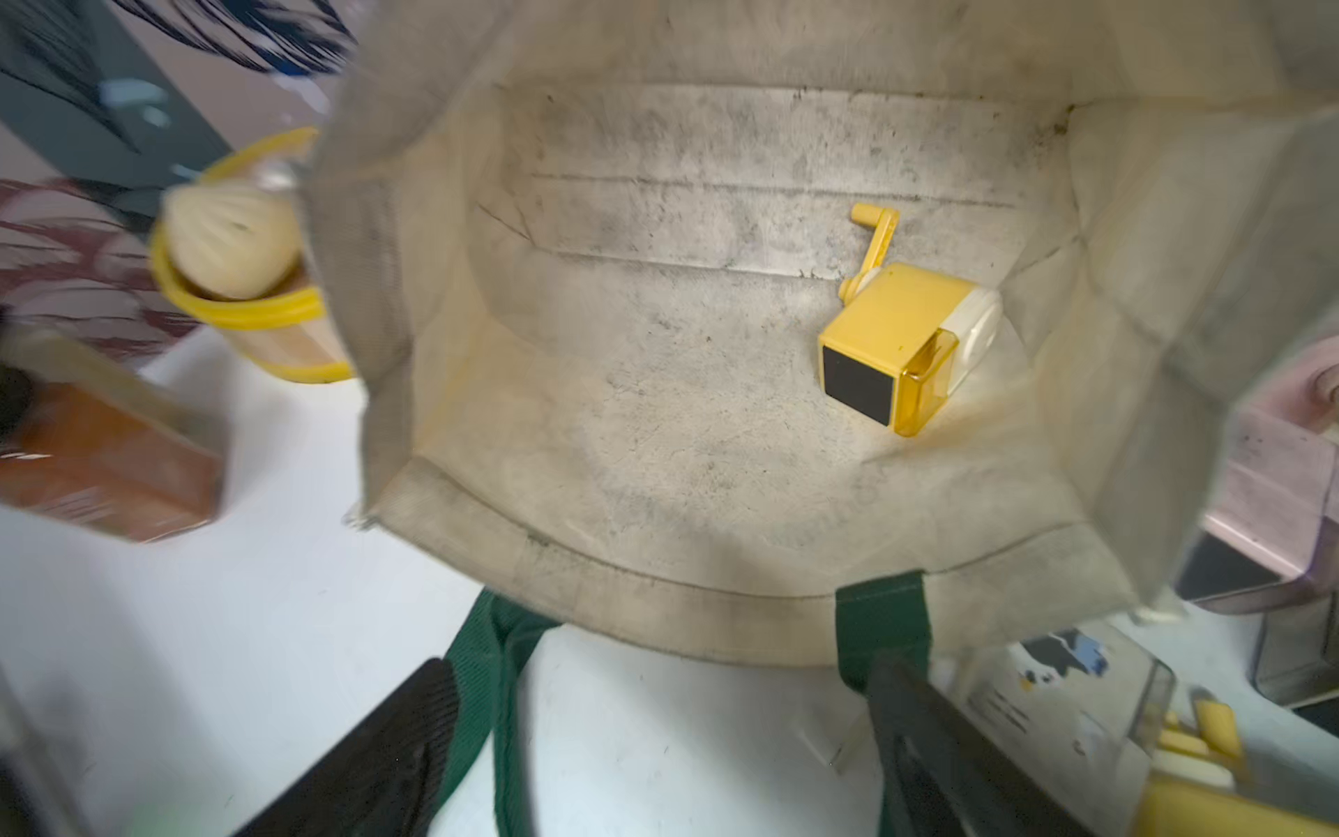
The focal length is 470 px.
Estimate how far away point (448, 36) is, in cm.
10.9
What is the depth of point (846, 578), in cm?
21.9
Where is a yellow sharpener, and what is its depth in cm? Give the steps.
Position in the image: (909, 335)
Edge pixels: (839, 290), (975, 365)
Apparent size = √((975 − 839)² + (365 − 290)²) = 155 px
Real size ≈ 8.4 cm
Distance from the camera = focal length × real size ÷ apparent size = 470 × 8.4 ÷ 155 = 25.5 cm
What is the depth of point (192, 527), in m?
0.26
